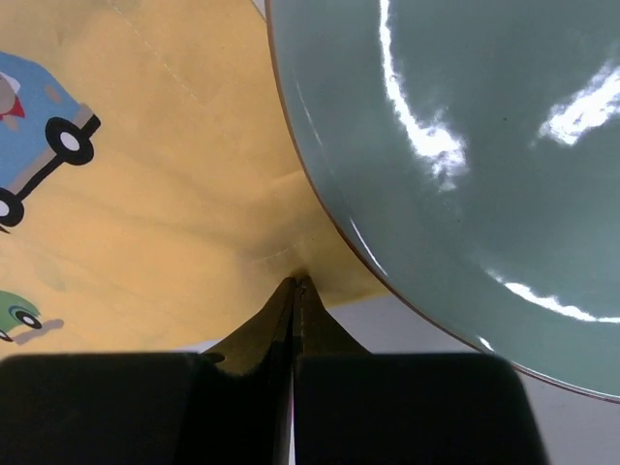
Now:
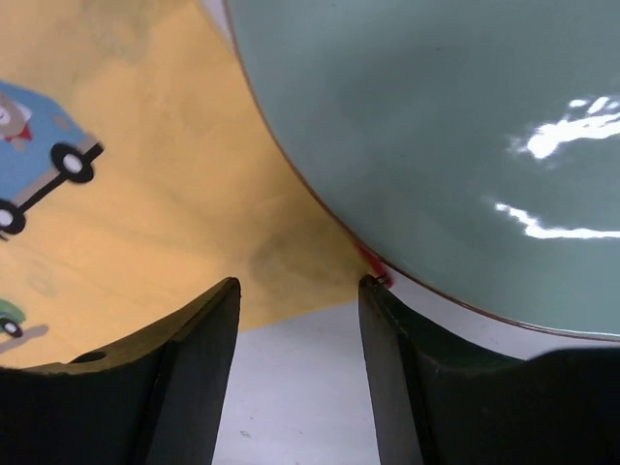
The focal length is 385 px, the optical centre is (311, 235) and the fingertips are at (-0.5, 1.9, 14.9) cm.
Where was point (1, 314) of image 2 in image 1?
[16, 308]
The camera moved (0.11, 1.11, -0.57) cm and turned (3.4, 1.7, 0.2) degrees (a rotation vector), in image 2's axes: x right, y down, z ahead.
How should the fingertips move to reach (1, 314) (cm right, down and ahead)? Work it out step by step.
In image 1: (16, 308)
Lens distortion: small
Corrected for the turn = (16, 308) rotated by (-3.4, -1.7, -0.2) degrees = (-6, 335)
Parallax in y = 335 − 314 = 21 px
Pixels from centre = 335 − 235 = 100 px
Depth = (focal length × move down − pixels from centre × move ahead) ÷ parallax = (385 × 1.11 − 100 × (-0.57)) ÷ 21 = (427.35 − (-57)) ÷ 21 = 484.35 ÷ 21 = 23.1 cm
Right of the camera ≈ -19.0 cm
Down from the camera ≈ 4.8 cm
Offset = (right, down, depth) − fingertips = (-19.0, 4.8, 23.1) − (-0.5, 1.9, 14.9) = (-18.5, 2.9, 8.2) cm
Is that point where the fingertips would close? no
